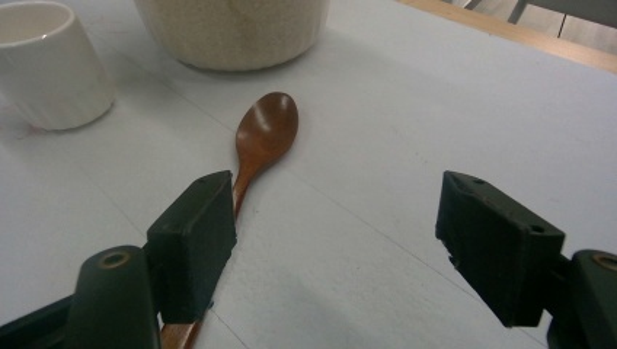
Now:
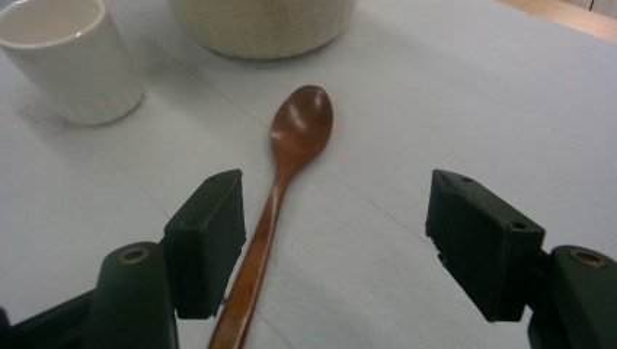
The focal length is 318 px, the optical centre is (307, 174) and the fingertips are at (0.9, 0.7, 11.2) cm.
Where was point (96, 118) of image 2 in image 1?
[62, 123]
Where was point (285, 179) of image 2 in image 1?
[248, 179]
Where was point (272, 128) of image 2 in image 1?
[238, 132]
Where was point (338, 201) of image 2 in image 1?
[301, 200]
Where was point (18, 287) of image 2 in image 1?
out of view
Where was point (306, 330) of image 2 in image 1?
[261, 328]
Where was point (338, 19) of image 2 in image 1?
[305, 33]
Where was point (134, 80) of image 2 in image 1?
[103, 88]
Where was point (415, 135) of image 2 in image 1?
[380, 139]
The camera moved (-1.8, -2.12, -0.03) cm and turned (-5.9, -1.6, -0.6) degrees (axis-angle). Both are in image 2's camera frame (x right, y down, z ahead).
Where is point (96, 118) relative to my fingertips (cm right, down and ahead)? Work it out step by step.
Same point in image 1: (62, 123)
Lens distortion: small
Without the rotation = (62, 123) rotated by (5.9, 1.6, 0.6) degrees = (71, 88)
Disparity in y = 88 - 118 = -30 px
Pixels from centre = 88 - 174 = -86 px
Depth = (focal length × move down - pixels from centre × move ahead) / disparity = (318 × (-2.12) - (-86) × (-0.03)) / (-30) = (-674.16 - 2.58) / (-30) = -676.74 / (-30) = 22.6 cm
Right of the camera ≈ -15.2 cm
Down from the camera ≈ -4.0 cm
From the fingertips = (right, down, depth) - fingertips = (-15.2, -4.0, 22.6) - (0.9, 0.7, 11.2) = (-16.1, -4.7, 11.4) cm
If I closed now, would that point be between the fingertips? no
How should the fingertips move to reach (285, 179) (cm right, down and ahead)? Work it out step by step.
Same point in image 1: (248, 179)
Lens distortion: small
Without the rotation = (248, 179) rotated by (5.9, 1.6, 0.6) degrees = (257, 146)
Disparity in y = 146 - 179 = -33 px
Pixels from centre = 146 - 174 = -28 px
Depth = (focal length × move down - pixels from centre × move ahead) / disparity = (318 × (-2.12) - (-28) × (-0.03)) / (-33) = (-674.16 - 0.84) / (-33) = -675 / (-33) = 20.5 cm
Right of the camera = (x - centre x) × depth / focal length = (285 - 307) × 20.5 / 318 = -1.4 cm
Down from the camera = (y - centre y) × depth / focal length = (179 - 174) × 20.5 / 318 = 0.3 cm
From the fingertips = (right, down, depth) - fingertips = (-1.4, 0.3, 20.5) - (0.9, 0.7, 11.2) = (-2.3, -0.4, 9.3) cm
If I closed now, would that point be between the fingertips? no
